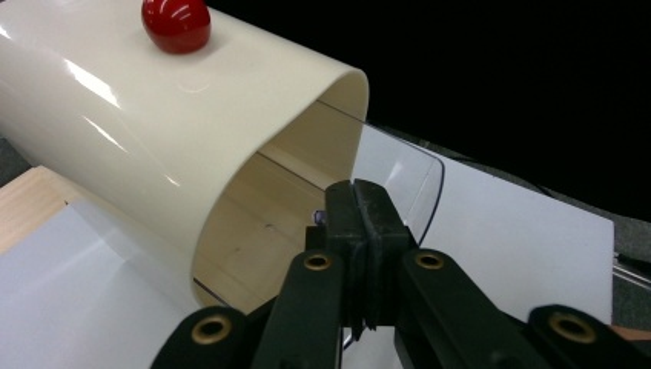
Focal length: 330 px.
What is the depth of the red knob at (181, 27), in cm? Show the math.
Actual size ≈ 2.3 cm
Edges: (145, 27), (209, 27)
Size in the image = 209 - 145 = 64 px
Distance from the camera = focal length · actual size / size in the image = 330 · 2.3 / 64 = 11.9 cm
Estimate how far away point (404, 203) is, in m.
0.364
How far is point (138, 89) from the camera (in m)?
0.124
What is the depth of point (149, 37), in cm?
12.9
